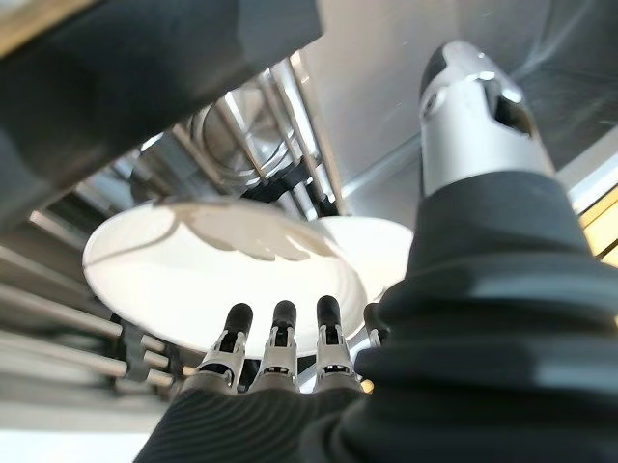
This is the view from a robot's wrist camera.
### The spot at pixel 588,172 or the spot at pixel 597,234: which one is farther away from the camera?
The spot at pixel 597,234

### what depth is the spot at pixel 73,334 at
Approximately 184 millimetres

### How far does the spot at pixel 597,234 sit from the spot at pixel 73,334?
Approximately 686 millimetres

